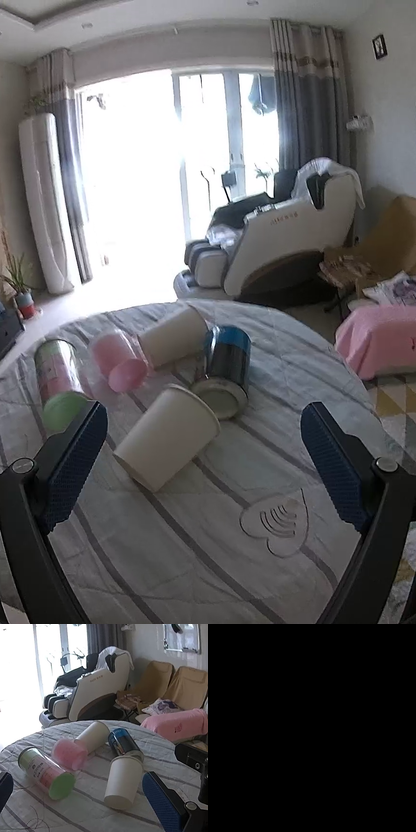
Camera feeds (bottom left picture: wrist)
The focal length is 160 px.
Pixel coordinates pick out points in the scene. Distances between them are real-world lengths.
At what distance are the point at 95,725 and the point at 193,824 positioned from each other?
39.2cm

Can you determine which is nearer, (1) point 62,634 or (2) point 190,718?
(2) point 190,718

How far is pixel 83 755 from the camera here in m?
0.370

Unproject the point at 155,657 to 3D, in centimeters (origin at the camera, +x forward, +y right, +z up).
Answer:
(198.7, 76.2, 99.0)

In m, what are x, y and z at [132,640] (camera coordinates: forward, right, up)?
(2.402, 0.551, 1.516)

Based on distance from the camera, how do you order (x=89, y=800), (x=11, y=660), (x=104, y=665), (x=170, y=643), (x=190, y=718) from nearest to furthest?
(x=89, y=800) → (x=190, y=718) → (x=170, y=643) → (x=104, y=665) → (x=11, y=660)

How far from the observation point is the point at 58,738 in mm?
493

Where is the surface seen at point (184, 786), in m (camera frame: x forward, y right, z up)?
(0.308, 0.192, -0.131)

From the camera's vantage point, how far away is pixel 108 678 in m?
1.929

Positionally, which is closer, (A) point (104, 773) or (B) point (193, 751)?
(B) point (193, 751)

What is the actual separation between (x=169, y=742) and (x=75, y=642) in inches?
110.34

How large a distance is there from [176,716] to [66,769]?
905mm

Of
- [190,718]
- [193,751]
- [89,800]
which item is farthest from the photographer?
[190,718]

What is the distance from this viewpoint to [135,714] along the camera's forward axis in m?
1.812

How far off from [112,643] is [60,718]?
5.751 ft

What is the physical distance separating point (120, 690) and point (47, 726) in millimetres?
1119

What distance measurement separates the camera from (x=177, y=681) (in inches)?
61.27

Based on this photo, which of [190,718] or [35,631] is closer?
[190,718]

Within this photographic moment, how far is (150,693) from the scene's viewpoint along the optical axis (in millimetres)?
1958

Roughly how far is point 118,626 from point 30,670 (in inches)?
74.26

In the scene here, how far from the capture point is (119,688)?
214.5 centimetres

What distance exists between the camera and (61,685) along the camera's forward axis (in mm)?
2209

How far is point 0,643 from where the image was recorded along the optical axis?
2.205 meters
